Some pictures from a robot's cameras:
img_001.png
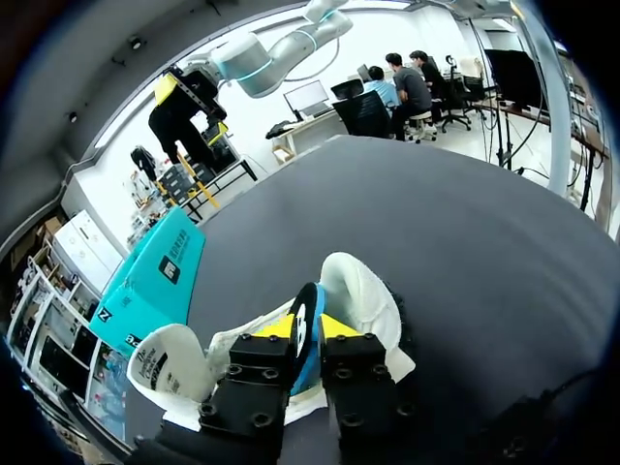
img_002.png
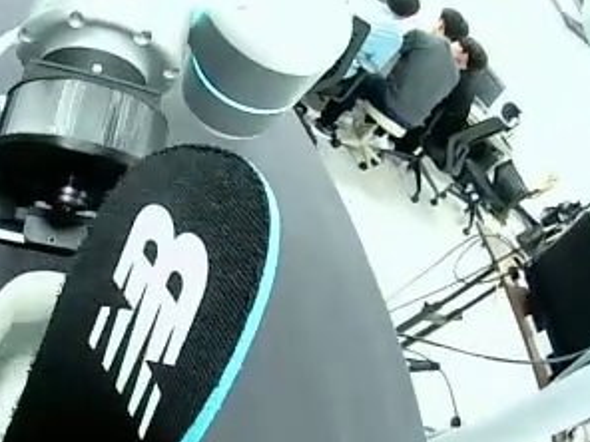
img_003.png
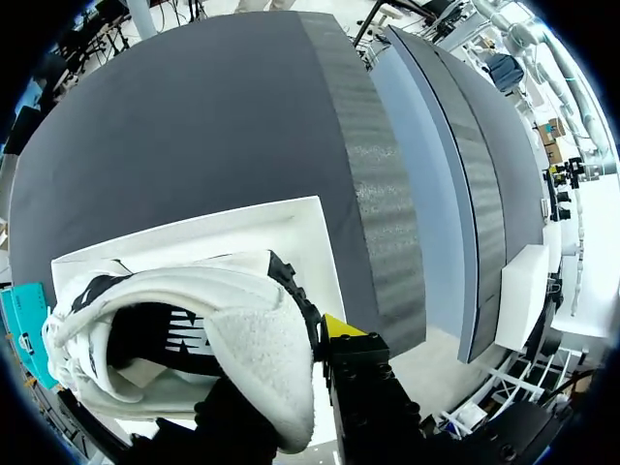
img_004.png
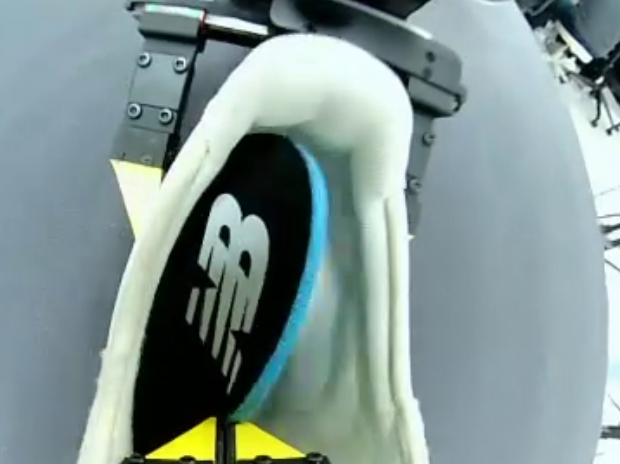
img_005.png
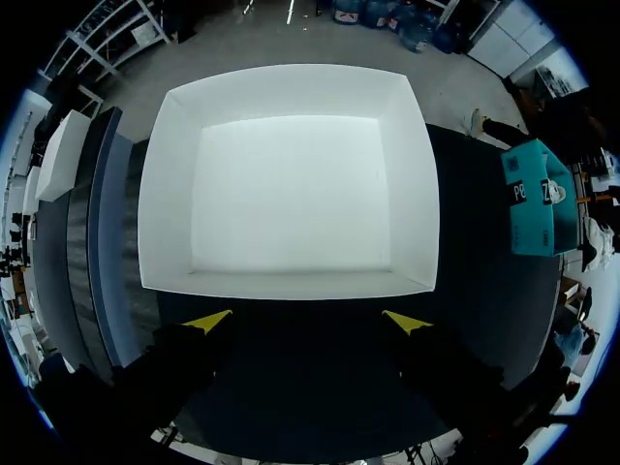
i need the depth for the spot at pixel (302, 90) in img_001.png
around 2.43 metres
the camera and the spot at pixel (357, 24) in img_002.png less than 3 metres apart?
yep
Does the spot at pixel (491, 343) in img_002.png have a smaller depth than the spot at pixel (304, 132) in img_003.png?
nope
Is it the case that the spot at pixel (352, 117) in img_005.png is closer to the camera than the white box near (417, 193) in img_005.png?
nope
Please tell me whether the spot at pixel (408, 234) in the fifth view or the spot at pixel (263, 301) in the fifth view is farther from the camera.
the spot at pixel (263, 301) in the fifth view
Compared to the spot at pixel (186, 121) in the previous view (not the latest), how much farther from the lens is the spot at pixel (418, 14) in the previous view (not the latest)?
around 0.11 metres
